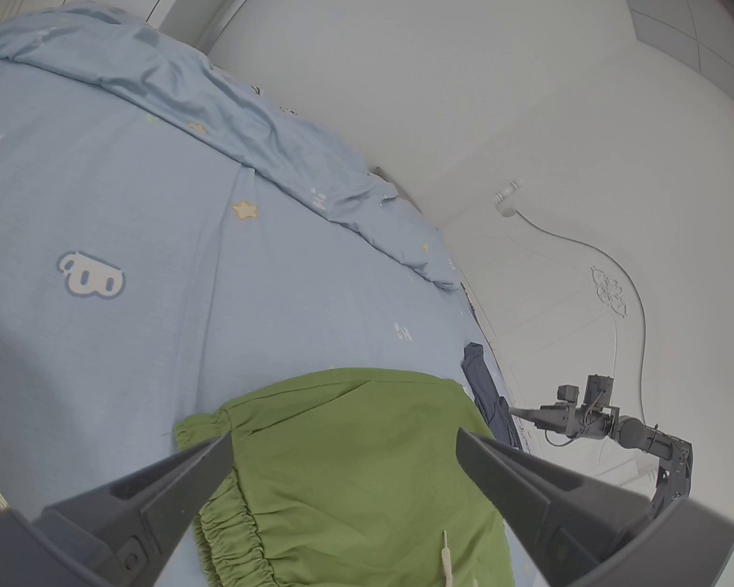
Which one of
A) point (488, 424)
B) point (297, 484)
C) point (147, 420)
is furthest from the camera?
point (488, 424)

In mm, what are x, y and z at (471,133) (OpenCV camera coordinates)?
(691, -1050, 1405)

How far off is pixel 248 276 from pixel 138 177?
159 millimetres

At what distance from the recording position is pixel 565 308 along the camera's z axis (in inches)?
32.82

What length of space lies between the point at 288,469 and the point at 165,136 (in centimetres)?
39.7

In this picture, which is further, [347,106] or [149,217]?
[347,106]

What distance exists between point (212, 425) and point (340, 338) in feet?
0.58

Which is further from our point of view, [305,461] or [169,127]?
[169,127]

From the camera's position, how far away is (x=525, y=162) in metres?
1.17

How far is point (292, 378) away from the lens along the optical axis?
17.8 cm

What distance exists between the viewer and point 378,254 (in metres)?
0.54

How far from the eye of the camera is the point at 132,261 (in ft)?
0.45

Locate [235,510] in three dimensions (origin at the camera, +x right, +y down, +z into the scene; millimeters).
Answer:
(-69, 116, 90)

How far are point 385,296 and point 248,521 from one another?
379 millimetres

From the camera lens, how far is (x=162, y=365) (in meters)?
0.12

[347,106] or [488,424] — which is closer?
[488,424]

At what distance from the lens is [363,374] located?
245 mm

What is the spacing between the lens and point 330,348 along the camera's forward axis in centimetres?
25.4

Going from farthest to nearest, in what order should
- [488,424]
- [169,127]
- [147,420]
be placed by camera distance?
[488,424] → [169,127] → [147,420]

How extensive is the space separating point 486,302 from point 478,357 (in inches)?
18.66

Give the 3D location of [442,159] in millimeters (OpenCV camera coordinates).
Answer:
(514, -906, 1529)

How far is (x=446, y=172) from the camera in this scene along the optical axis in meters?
1.59

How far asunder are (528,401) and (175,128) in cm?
125.1
